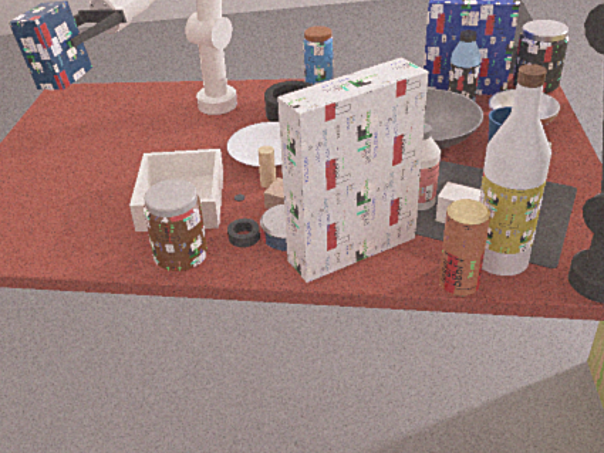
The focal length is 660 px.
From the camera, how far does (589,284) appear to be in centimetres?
94.5

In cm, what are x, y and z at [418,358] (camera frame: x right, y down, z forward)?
(32.9, 38.1, 204.5)

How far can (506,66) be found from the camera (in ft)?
4.49

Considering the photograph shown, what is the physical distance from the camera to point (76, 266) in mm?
1030

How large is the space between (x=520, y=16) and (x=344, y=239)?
1.96 m

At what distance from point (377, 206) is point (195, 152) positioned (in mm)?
375

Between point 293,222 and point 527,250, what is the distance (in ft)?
1.06

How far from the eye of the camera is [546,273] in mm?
1003

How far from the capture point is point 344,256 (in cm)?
100.3

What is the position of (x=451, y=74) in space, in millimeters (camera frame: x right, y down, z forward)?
(291, -305, 1358)

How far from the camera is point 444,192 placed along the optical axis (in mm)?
1075

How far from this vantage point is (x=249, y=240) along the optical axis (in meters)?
1.05

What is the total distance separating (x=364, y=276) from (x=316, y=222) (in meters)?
0.13

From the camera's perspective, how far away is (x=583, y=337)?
6.910ft

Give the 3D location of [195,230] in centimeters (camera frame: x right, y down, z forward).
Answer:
(-16.1, 0.6, 98.3)

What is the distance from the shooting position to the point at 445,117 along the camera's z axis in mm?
1327
